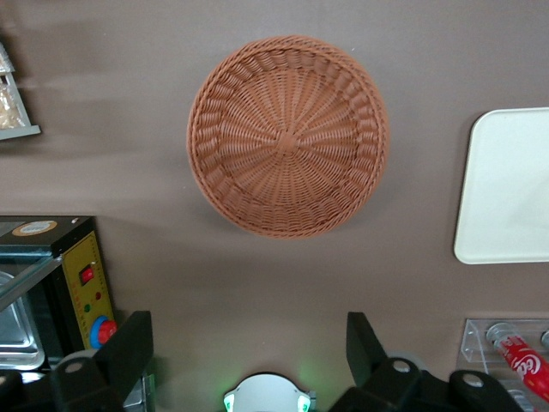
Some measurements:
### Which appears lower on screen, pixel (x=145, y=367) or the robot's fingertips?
In the image, pixel (x=145, y=367) appears lower than the robot's fingertips.

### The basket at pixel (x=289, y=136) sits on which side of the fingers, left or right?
Right for the basket at pixel (x=289, y=136).

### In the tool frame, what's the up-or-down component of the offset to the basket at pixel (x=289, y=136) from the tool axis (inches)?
4.2 in up in the wrist view.

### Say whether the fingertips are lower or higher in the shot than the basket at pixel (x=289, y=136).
In the shot, the fingertips appear lower than the basket at pixel (x=289, y=136).

